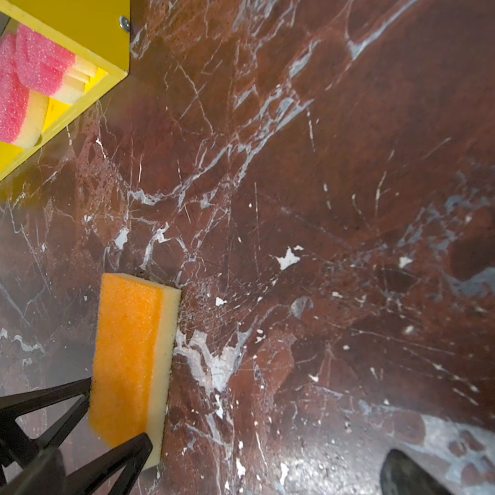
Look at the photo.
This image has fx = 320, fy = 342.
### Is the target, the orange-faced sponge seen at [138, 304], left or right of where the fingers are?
It's left for the orange-faced sponge seen at [138, 304].

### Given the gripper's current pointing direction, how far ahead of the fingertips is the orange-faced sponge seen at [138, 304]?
0.122 metres.

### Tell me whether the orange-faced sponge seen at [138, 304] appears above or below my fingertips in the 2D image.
In the 2D image, the orange-faced sponge seen at [138, 304] is above the fingertips.

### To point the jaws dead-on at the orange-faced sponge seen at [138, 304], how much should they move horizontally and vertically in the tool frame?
It's 0.052 metres left and 0.021 metres down in the gripper's frame.

